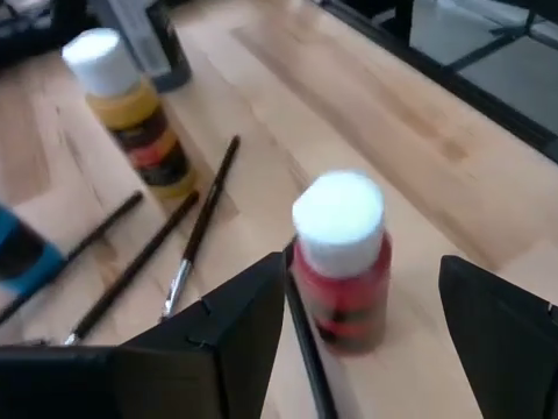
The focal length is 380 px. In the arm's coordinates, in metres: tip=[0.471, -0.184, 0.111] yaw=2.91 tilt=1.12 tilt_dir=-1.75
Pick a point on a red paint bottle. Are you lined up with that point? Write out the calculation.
Red paint bottle: pixel (341, 290)
Going straight down, the gripper lands at: (376, 388)
Offset right in the image ≈ -0.009 m
Offset up in the image ≈ 0.006 m
Image right, in the arm's axes = (cos(yaw), sin(yaw)) = (cos(2.91), sin(2.91)) = (-0.973, 0.230)
Image up, in the arm's axes = (-sin(yaw), cos(yaw)) = (-0.230, -0.973)
Move = offset right · image right + offset up · image up = -0.009 · (-0.973, 0.230) + 0.006 · (-0.230, -0.973) = (0.007, -0.008) m
Goal = tip + move = (0.471, -0.184) + (0.007, -0.008) = (0.478, -0.192) m
Length of the move = √(0.007² + (-0.008)²) = 0.011 m
Lined up (within 0.02 m)? 0.011 < 0.02, so yes
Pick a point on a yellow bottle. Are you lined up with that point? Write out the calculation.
Yellow bottle: pixel (131, 116)
Going straight down, the gripper lands at: (376, 388)
Offset right in the image ≈ -0.120 m
Offset up in the image ≈ 0.117 m
Image right, in the arm's axes = (cos(yaw), sin(yaw)) = (cos(2.91), sin(2.91)) = (-0.973, 0.230)
Image up, in the arm's axes = (-sin(yaw), cos(yaw)) = (-0.230, -0.973)
Move = offset right · image right + offset up · image up = -0.120 · (-0.973, 0.230) + 0.117 · (-0.230, -0.973) = (0.090, -0.141) m
Goal = tip + move = (0.471, -0.184) + (0.090, -0.141) = (0.561, -0.325) m
Length of the move = √(0.090² + (-0.141)²) = 0.167 m
Lined up (within 0.02 m)? 0.167 ≥ 0.02, so no
